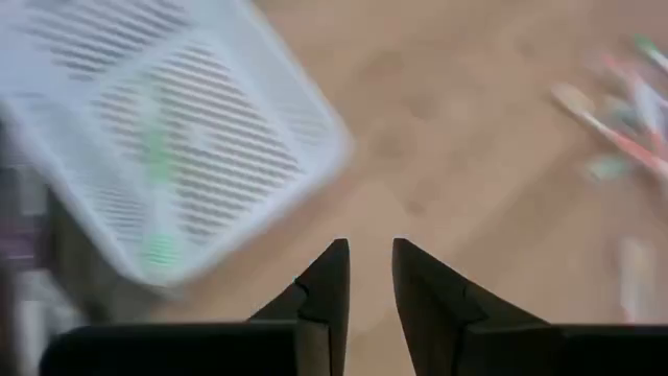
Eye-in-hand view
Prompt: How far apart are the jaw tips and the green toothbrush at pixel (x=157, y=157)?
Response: 22.7 centimetres

